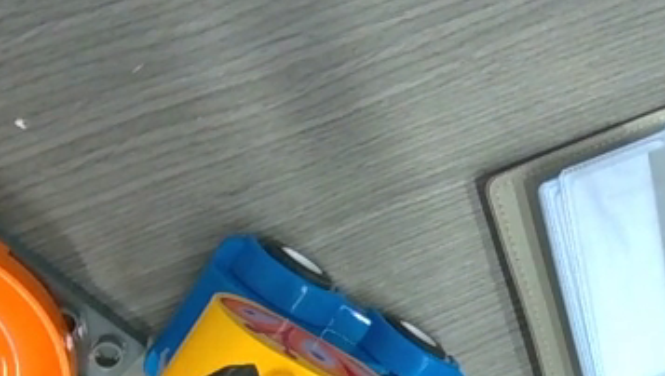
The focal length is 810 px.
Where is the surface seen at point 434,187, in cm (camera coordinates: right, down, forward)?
(3.6, 0.0, 28.1)

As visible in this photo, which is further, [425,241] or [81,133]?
[425,241]

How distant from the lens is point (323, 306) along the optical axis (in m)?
0.255

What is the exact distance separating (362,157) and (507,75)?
5.8 cm

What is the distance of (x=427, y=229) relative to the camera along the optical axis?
283 millimetres

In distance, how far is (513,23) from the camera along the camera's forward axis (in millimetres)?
276

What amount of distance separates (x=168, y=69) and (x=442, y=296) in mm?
117

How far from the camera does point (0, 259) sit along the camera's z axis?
0.794 feet

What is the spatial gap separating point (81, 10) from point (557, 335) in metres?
0.188

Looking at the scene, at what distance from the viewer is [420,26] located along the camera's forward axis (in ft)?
0.893

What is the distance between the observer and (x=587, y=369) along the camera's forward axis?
11.09 inches

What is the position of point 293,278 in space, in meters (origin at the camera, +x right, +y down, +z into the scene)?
(-0.011, 0.027, 0.248)

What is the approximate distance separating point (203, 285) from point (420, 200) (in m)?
0.078

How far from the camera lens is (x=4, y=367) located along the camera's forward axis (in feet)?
0.796

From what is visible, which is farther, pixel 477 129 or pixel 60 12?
pixel 477 129

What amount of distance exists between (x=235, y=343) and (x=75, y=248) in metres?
0.085

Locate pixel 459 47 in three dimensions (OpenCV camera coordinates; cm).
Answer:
(4.3, -4.7, 27.5)

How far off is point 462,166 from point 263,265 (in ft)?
0.260

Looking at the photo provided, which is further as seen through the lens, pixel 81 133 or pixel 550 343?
pixel 550 343

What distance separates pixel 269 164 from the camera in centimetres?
27.2

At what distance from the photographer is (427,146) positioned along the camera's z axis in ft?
0.914
